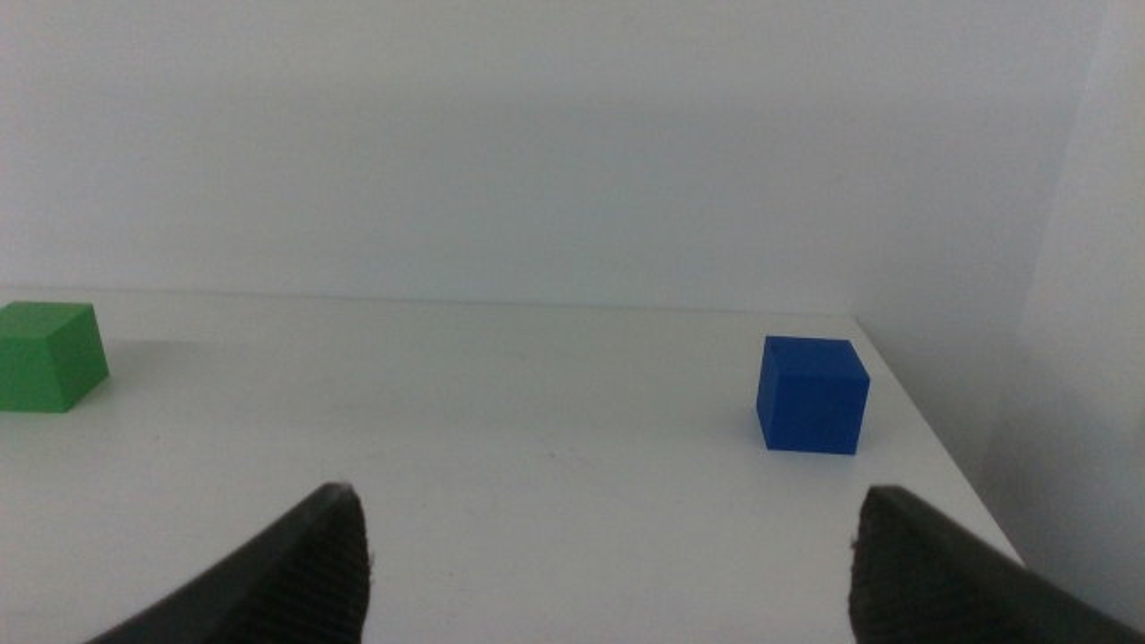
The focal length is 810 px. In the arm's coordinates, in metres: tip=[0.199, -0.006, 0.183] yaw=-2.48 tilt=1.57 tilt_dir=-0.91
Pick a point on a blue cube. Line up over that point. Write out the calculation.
Blue cube: pixel (813, 374)
Going straight down, the gripper lands: below the image
Offset right in the image: about 0.133 m
Offset up in the image: about 0.327 m
Image right, in the arm's axes = (cos(yaw), sin(yaw)) = (cos(-2.48), sin(-2.48)) = (-0.789, -0.614)
Image up, in the arm's axes = (-sin(yaw), cos(yaw)) = (0.614, -0.789)
Move = offset right * image right + offset up * image up = 0.133 * (-0.789, -0.614) + 0.327 * (0.614, -0.789) = (0.096, -0.340) m
Goal = tip + move = (0.199, -0.006) + (0.096, -0.340) = (0.295, -0.346) m
Distance to move = sqrt(0.096^2 + (-0.340)^2) = 0.353 m
Lined up already (within 0.02 m)? 0.353 >= 0.02, so no
